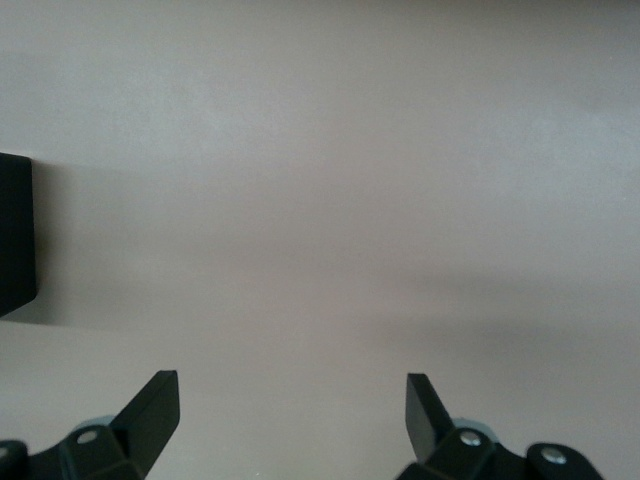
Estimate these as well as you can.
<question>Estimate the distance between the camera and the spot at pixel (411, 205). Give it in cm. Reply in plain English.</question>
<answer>Roughly 55.1 centimetres.</answer>
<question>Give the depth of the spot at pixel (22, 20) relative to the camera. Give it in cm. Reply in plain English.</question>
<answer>It's roughly 53.4 centimetres from the lens.</answer>
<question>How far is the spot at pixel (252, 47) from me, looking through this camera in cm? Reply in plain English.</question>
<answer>Roughly 52.6 centimetres.</answer>
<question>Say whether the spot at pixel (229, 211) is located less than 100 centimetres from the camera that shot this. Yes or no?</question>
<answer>Yes.</answer>
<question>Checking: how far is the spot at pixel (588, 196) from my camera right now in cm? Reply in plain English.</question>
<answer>Depth: 53.9 centimetres.</answer>
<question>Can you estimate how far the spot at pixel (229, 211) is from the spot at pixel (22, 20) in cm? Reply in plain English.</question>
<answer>Estimated: 38.5 centimetres.</answer>
